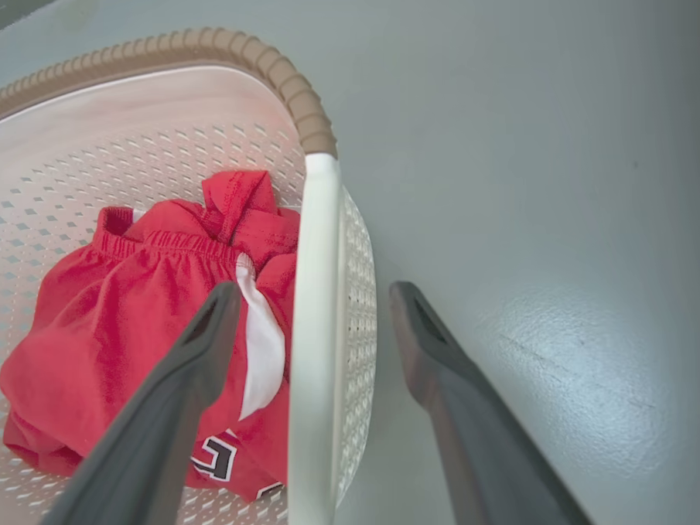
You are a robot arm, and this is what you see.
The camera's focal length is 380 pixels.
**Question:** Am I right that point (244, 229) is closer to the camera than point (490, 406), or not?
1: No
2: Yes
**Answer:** 1: No

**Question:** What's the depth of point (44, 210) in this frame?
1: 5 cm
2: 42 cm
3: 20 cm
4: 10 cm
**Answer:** 3: 20 cm

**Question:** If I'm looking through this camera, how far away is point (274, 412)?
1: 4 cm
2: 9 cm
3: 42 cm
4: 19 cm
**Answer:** 4: 19 cm

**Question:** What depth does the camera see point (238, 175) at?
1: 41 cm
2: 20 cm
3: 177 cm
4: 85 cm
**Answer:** 2: 20 cm

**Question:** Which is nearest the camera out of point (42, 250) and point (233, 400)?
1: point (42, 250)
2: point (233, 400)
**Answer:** 2: point (233, 400)

